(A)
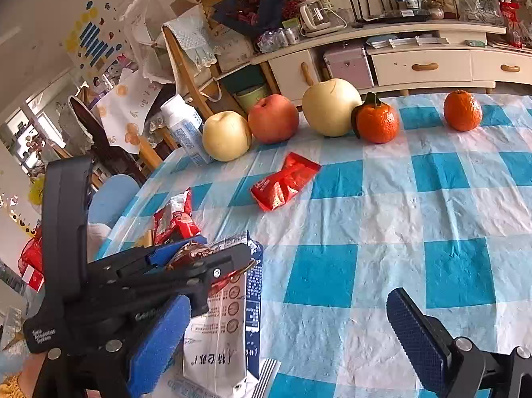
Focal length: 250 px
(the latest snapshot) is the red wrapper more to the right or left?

Left.

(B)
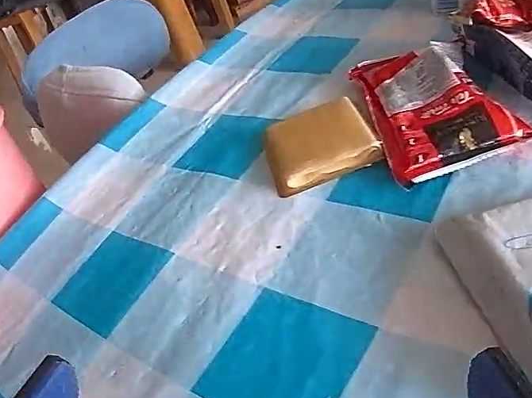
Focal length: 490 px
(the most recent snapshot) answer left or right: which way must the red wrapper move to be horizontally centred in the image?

Left.

